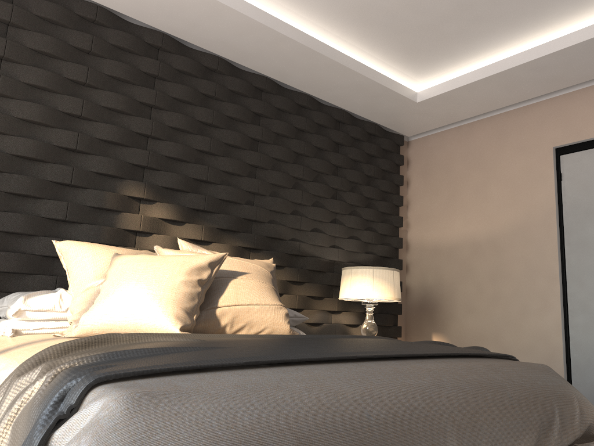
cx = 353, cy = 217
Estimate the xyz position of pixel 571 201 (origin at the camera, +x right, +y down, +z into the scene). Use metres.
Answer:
(1.64, -0.12, 3.83)

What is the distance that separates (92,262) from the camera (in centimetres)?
228

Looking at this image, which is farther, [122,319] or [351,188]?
[351,188]

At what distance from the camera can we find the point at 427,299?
180 inches

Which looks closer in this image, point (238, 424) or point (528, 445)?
point (238, 424)

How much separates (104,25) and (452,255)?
3.12m

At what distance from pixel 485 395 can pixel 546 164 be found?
282 centimetres

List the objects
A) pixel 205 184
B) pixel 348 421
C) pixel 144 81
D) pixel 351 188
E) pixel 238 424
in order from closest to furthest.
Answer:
pixel 238 424, pixel 348 421, pixel 144 81, pixel 205 184, pixel 351 188

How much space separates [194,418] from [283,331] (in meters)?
1.41

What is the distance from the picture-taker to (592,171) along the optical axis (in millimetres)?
3750

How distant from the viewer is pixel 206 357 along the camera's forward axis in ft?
4.10

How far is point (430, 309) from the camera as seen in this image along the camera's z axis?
4549 millimetres

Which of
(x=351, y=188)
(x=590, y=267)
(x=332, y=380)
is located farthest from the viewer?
(x=351, y=188)

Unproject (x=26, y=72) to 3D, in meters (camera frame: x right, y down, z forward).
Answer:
(-1.73, -0.77, 2.71)

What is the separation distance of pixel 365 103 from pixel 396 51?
23.2 inches

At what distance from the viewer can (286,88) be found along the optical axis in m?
4.00

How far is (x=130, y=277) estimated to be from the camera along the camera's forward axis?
202 cm

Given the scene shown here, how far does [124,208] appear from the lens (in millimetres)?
2988

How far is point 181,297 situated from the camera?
1.99m

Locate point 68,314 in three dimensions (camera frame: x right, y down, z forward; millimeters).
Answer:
(-1281, 433, 2293)

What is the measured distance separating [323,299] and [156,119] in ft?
5.84

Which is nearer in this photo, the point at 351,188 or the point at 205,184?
the point at 205,184

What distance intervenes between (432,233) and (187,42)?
8.45ft
